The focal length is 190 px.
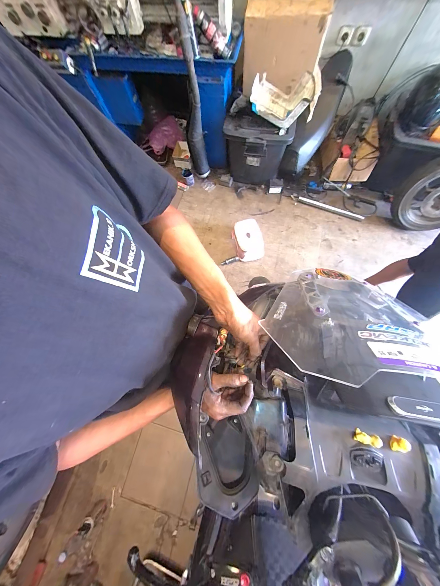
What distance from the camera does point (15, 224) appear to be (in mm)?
132

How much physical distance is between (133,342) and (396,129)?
6.708 feet

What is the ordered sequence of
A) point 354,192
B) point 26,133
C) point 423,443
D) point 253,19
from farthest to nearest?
point 354,192 → point 253,19 → point 423,443 → point 26,133

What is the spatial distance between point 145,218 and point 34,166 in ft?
0.516

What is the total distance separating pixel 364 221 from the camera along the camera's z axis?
1626mm

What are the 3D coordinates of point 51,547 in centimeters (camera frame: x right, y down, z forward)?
(-102.9, 155.2, 116.3)

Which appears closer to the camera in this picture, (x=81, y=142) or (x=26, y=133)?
(x=26, y=133)

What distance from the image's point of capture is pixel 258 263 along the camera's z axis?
60.38 inches

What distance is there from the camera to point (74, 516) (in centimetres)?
119.0

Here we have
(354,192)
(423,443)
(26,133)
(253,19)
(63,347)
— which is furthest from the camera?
(354,192)

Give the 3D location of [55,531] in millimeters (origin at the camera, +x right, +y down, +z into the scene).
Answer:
(-1025, 1487, 1187)

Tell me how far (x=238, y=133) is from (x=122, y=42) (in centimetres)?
96.3

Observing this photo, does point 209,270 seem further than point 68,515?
No

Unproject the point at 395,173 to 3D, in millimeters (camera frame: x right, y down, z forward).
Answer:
(1286, -877, 1399)

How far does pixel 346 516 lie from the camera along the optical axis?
0.855 feet

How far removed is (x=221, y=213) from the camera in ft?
5.670

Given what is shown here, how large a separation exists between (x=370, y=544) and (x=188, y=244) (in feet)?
1.579

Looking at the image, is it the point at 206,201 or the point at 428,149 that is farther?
the point at 206,201

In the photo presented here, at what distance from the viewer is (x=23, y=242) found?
0.136 m

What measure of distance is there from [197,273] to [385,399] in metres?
0.299

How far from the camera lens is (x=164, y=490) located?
1.230m

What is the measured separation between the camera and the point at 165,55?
126.2cm

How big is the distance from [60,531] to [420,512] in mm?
1958
